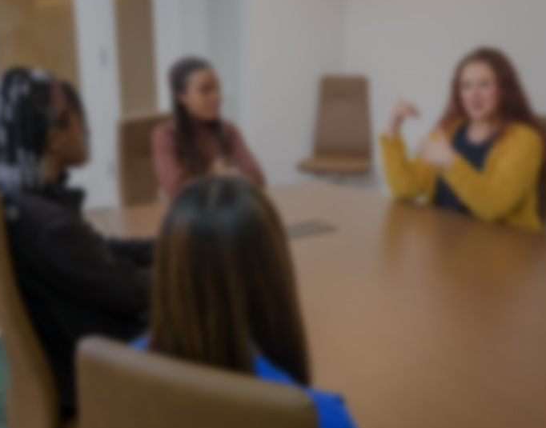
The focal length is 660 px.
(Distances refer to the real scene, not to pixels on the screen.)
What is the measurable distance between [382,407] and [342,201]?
1.33 metres

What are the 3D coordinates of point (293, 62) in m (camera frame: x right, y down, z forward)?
(0.14, -1.06, 4.56)

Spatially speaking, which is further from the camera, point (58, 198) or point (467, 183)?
point (467, 183)

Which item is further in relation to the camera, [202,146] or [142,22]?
[142,22]

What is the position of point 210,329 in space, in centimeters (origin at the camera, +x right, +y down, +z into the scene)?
(-8, 14, 80)

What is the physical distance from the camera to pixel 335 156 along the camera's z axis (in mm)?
4647

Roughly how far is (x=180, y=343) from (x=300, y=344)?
0.58 feet

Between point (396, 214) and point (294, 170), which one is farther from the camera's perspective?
point (294, 170)

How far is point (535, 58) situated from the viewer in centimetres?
364

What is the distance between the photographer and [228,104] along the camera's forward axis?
4.68 metres

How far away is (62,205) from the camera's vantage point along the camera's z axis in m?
1.40

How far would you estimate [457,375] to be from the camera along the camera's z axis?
119 cm

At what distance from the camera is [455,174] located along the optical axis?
6.67 ft

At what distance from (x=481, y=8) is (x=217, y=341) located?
3583 millimetres

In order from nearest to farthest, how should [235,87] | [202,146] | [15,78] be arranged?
[15,78], [202,146], [235,87]

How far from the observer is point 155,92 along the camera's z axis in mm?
4541

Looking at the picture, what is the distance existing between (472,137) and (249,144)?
7.89 ft

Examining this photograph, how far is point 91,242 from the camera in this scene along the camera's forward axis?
1330 millimetres

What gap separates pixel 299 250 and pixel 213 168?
2.41 feet

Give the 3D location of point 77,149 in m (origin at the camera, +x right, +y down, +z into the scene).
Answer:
(-0.44, -0.15, 1.47)

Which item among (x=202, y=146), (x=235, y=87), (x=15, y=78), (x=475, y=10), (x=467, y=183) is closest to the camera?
(x=15, y=78)

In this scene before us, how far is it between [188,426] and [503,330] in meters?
0.89

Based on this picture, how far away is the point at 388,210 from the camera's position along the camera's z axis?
7.37 feet
